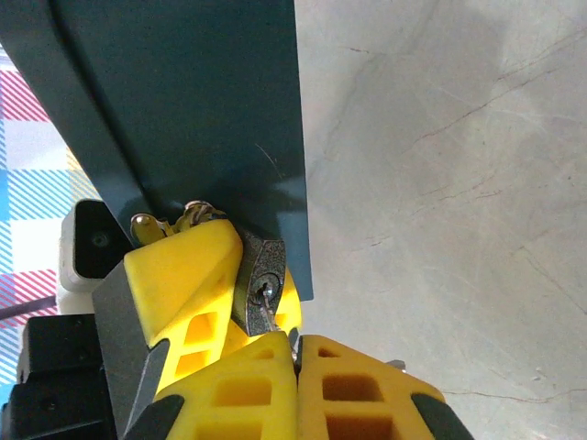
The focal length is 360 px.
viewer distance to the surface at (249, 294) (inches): 4.3
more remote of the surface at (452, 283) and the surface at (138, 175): surface at (452, 283)
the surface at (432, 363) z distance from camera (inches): 7.1
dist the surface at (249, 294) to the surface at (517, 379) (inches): 4.7
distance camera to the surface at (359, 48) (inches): 8.3
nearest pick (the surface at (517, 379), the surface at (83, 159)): surface at (83, 159)
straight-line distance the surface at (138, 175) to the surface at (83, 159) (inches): 0.6
